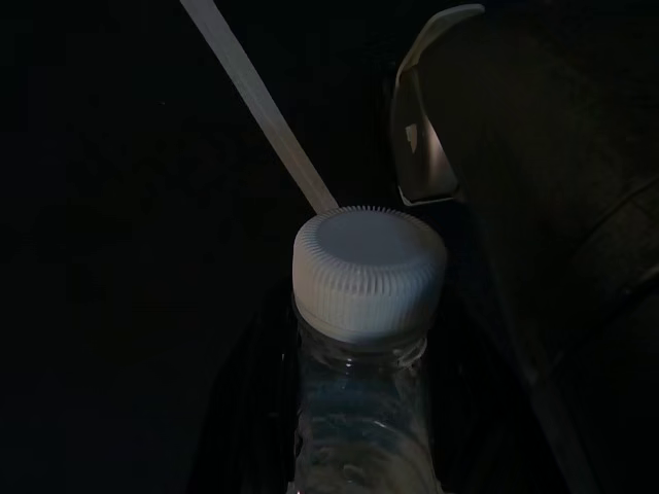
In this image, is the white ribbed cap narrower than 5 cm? yes
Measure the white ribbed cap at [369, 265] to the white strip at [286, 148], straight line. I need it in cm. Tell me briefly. They're about 36.2 cm apart.
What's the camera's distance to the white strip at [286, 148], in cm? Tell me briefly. 41.5 cm or so.
